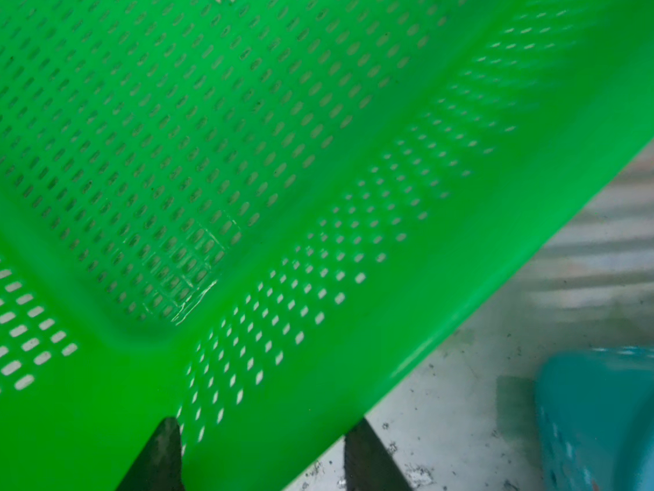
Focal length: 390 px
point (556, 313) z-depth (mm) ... 189
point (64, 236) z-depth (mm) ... 171
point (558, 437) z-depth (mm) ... 153
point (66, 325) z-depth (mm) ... 160
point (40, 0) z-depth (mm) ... 164
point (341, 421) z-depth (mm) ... 85
